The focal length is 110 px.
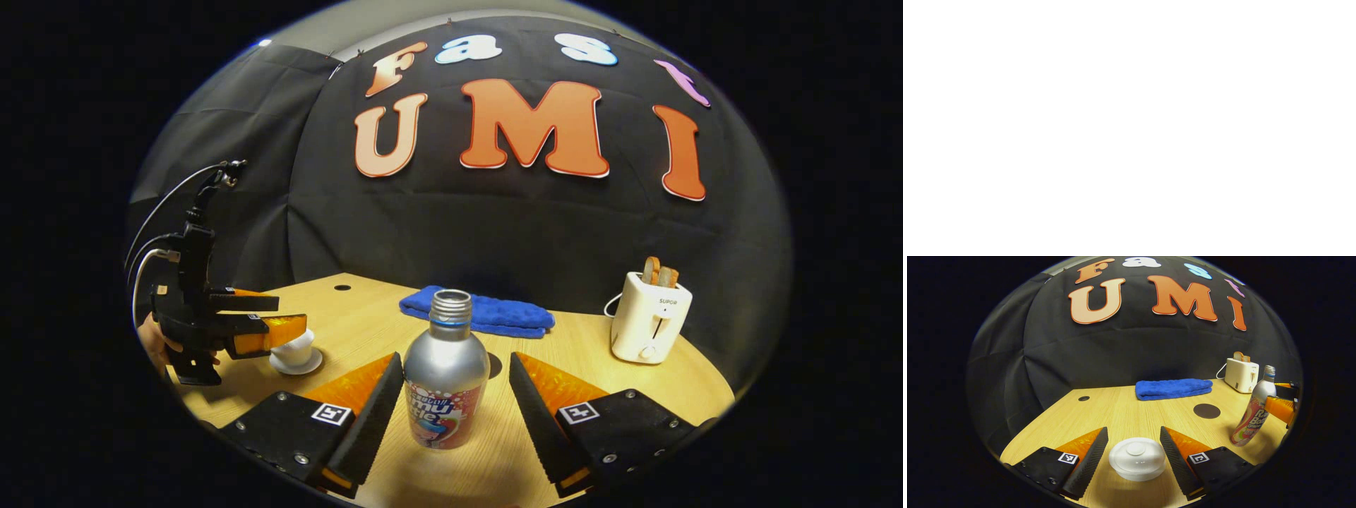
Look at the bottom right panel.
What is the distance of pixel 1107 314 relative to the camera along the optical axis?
43.7 cm

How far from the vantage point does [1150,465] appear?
0.11 meters

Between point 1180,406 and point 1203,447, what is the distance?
1.030 feet

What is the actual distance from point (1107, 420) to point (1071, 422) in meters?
0.13

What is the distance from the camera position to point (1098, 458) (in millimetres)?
96

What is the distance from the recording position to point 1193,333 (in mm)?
459

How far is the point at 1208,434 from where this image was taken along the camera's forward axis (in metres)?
0.21

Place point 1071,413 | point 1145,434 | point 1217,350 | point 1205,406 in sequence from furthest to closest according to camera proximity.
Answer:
point 1217,350 > point 1071,413 > point 1205,406 > point 1145,434

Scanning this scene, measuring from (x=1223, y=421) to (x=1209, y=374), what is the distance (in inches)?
17.25

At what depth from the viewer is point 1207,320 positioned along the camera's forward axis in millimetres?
389

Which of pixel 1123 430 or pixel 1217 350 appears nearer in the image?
pixel 1123 430

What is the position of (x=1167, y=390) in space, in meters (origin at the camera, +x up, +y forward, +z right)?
(-0.025, 0.476, 0.157)

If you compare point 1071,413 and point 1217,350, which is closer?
point 1071,413

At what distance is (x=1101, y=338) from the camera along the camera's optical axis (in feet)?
1.65

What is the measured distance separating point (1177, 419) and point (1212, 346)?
500mm

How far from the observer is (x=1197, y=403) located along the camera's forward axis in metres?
0.37

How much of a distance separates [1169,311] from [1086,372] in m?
0.57

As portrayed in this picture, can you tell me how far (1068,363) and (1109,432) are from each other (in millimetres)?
501

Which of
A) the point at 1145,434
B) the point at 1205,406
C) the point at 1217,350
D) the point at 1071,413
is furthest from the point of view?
the point at 1217,350

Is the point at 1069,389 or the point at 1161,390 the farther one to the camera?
the point at 1069,389

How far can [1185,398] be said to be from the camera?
43.1 cm

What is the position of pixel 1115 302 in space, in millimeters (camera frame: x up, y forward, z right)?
(456, 401, -77)

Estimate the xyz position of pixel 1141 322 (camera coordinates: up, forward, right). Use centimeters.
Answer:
(34.3, 45.6, 4.3)
